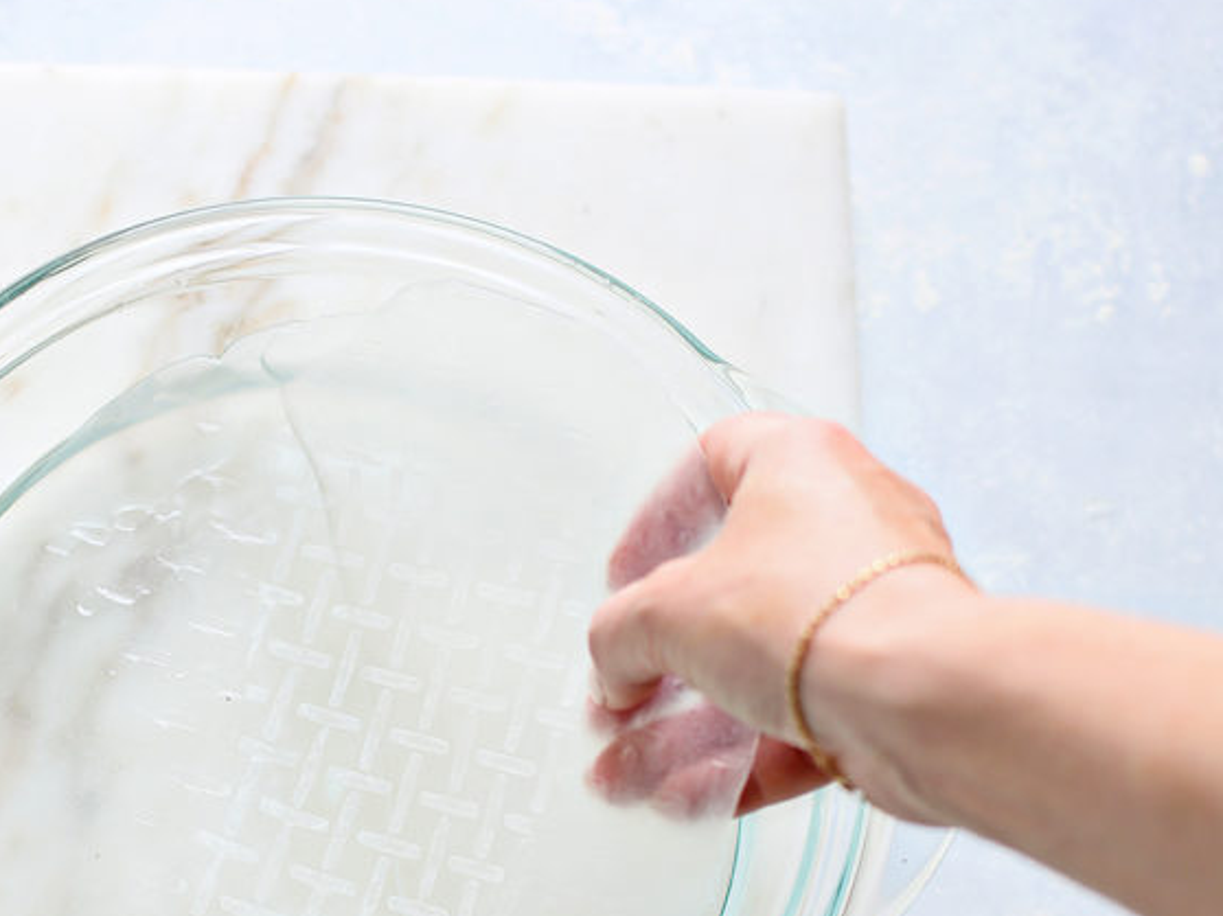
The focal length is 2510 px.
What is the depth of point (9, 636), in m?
0.790
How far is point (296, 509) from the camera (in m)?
0.801
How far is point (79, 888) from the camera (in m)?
0.778
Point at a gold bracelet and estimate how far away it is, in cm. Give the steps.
Pixel: (825, 619)
Endpoints: (796, 737), (899, 553)
Apparent size = sqrt((899 - 796)**2 + (737 - 553)**2) = 211 px
True size ~ 4.9 cm
Distance = focal length * true size / apparent size = 2510 * 4.9 / 211 = 58.3 cm
